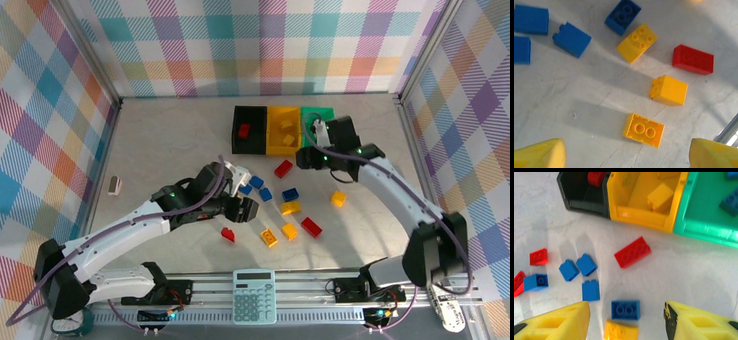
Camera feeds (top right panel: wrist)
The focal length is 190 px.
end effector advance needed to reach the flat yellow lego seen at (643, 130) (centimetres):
12.4
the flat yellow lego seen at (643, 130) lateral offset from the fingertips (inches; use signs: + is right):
0.9
